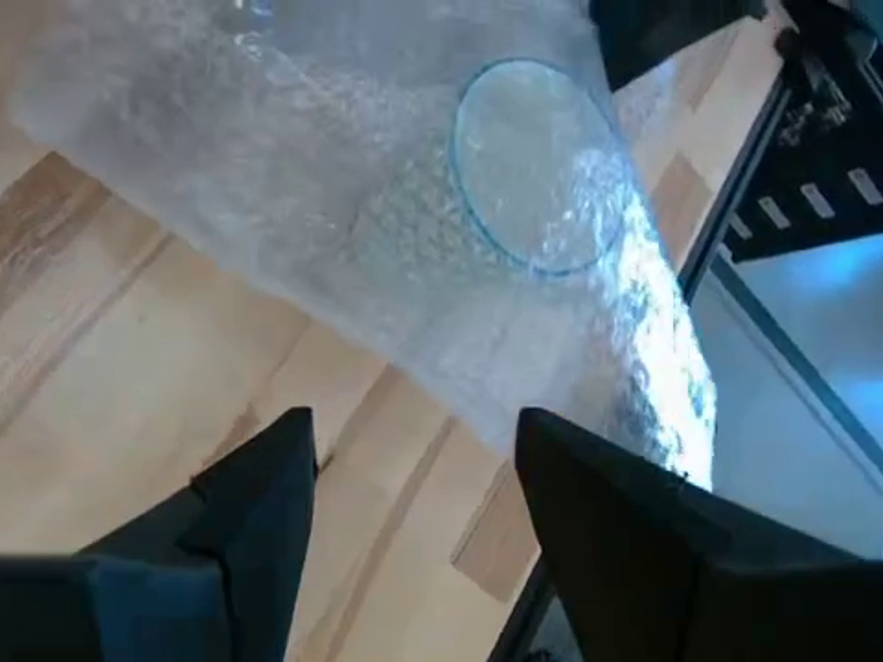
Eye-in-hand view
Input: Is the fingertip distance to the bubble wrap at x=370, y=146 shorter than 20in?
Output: Yep
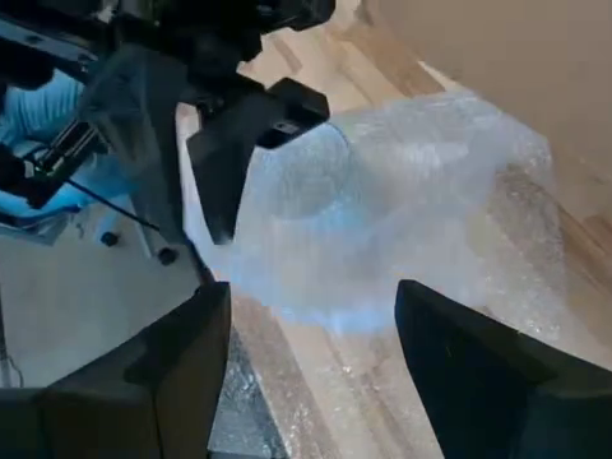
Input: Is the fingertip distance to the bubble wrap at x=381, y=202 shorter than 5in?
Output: Nope
